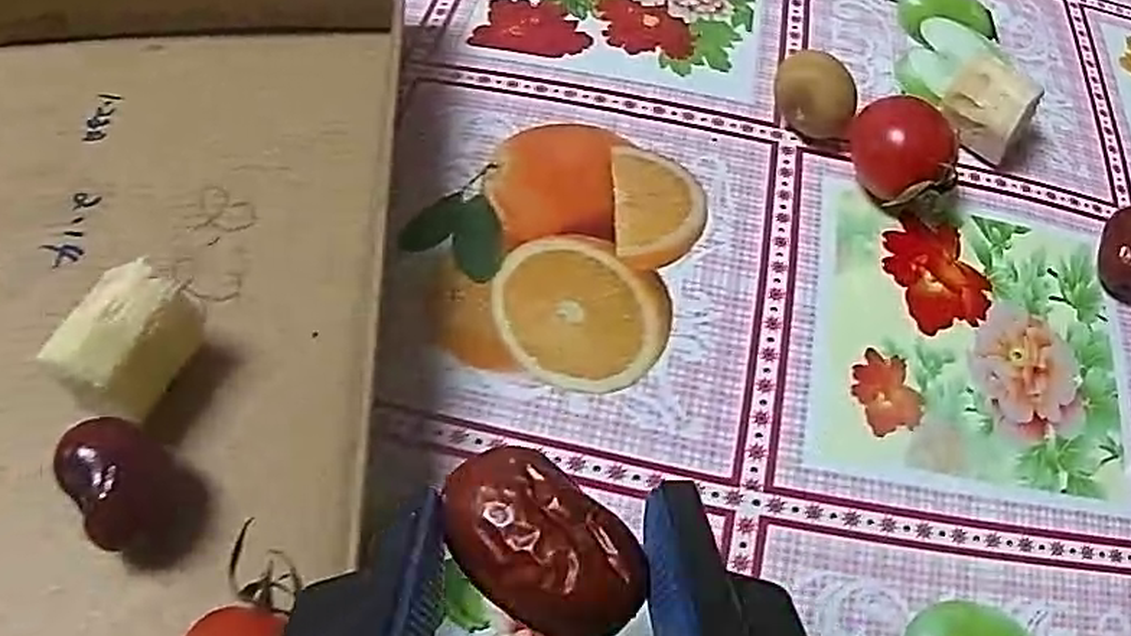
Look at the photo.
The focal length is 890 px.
Width of the wrinkled red date at 556,558 please. No need to be exact. Write numbers in words.
nineteen millimetres
What's the biggest dimension of the wrinkled red date at 556,558? No need to be exact. Write numbers in words.
thirty-one millimetres
How far off is the wrinkled red date at 556,558 from whoever took this picture? No need to be exact. Write numbers in words.
one hundred eleven millimetres
Estimate the camera's range to the red tomato at 900,142. No need to be exact. Write numbers in words.
two hundred thirty-five millimetres
